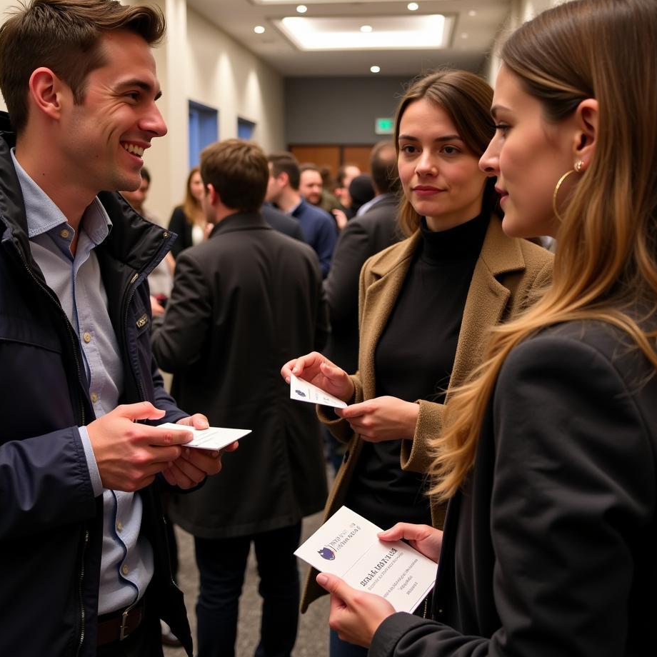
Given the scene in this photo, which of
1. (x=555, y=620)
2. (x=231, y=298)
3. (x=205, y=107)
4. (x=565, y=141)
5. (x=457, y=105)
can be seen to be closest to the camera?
(x=555, y=620)

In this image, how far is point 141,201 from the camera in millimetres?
4502

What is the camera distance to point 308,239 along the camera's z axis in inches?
207

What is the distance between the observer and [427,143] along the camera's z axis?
1812 mm

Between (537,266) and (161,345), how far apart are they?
53.1 inches

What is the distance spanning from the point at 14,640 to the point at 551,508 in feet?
3.08

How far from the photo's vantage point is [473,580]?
965 mm

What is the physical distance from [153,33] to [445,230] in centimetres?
82

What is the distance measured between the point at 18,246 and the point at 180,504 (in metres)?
1.57

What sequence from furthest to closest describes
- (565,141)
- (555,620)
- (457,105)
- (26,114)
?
(457,105) > (26,114) > (565,141) > (555,620)

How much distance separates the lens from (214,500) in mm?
2536

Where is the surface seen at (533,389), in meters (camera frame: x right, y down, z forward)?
(0.22, 0.07, 0.80)

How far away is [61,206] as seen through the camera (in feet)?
4.83

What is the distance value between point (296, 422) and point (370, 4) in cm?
835

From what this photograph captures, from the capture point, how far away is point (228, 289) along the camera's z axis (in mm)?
2578

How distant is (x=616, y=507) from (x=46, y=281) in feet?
3.59

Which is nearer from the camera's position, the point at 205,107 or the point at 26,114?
the point at 26,114

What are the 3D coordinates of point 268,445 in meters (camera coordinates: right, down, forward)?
(-0.21, 0.42, 2.63)

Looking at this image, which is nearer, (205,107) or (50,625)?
(50,625)

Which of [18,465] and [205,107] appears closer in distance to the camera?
[18,465]

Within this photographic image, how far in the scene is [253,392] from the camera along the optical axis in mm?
2634

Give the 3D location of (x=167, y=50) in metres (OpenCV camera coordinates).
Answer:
(-1.76, -3.04, 7.95)

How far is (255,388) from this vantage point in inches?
104
